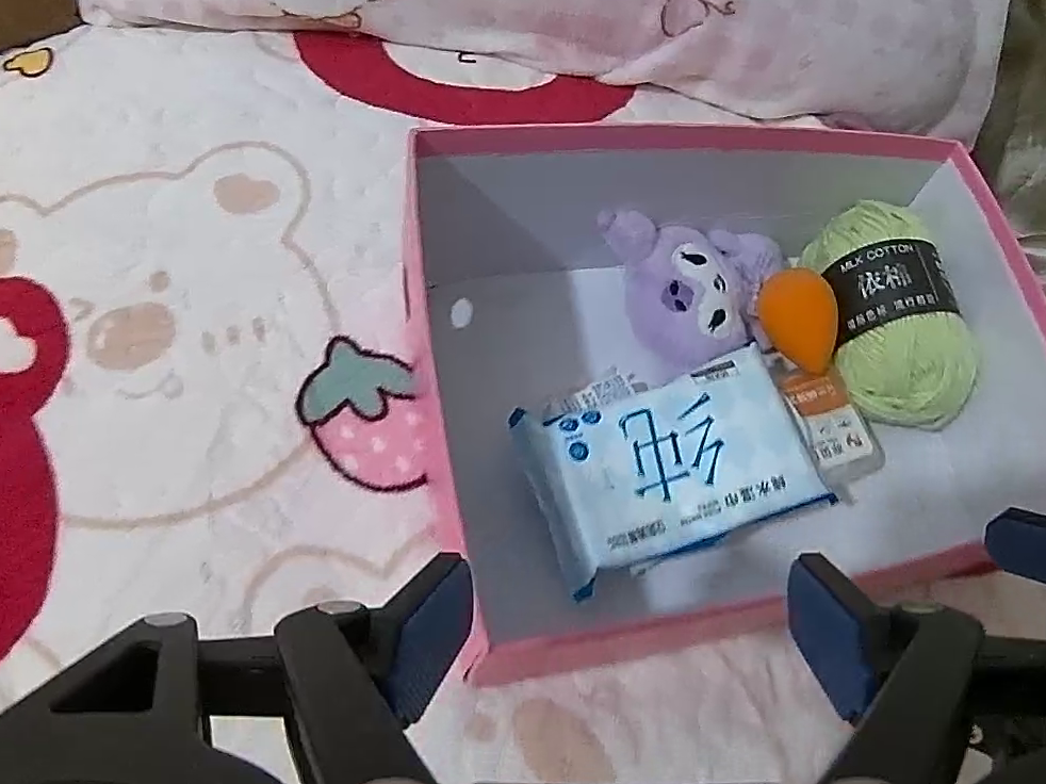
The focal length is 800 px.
Q: With the camera turning leftward, would whatever is at the centre of the current view leave the shot later or earlier than the orange sponge?
A: Later
Q: Sweeping sideways from the photo's centre, which direction gets you to the orange sponge before you hit the edge, right or left?
A: Right
Q: If sunlight bounced off a mirror at the purple plush toy and landed on the green yarn ball, which way in the frame would the reflected light travel, left or right?
A: Right
Q: Drawing a vertical line through the green yarn ball, how many of the purple plush toy and the green yarn ball lie strictly to its left in the picture: none or one?
A: One
